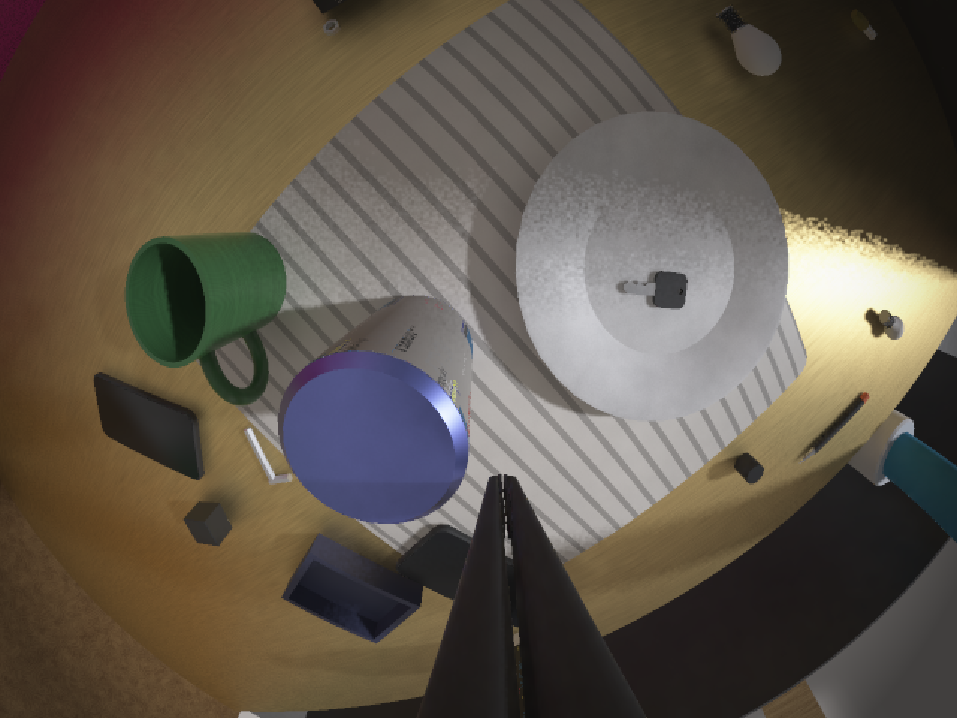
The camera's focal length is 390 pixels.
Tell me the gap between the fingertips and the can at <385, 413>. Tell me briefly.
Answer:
I'd put it at 5 centimeters.
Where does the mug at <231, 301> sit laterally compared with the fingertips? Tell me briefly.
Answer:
About 13 centimeters left.
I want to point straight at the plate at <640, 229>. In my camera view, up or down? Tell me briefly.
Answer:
Shift up, then it points at the plate at <640, 229>.
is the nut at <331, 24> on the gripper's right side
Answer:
no
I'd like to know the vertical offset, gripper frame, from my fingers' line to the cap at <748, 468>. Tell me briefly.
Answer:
Around 8 centimeters down, I think.
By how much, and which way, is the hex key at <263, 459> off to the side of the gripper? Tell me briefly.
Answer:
It's 17 centimeters left.
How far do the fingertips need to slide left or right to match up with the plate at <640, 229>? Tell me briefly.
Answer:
9 centimeters right, more or less.
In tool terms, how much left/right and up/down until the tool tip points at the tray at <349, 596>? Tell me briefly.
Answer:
Slide 13 centimeters left and 23 centimeters down.
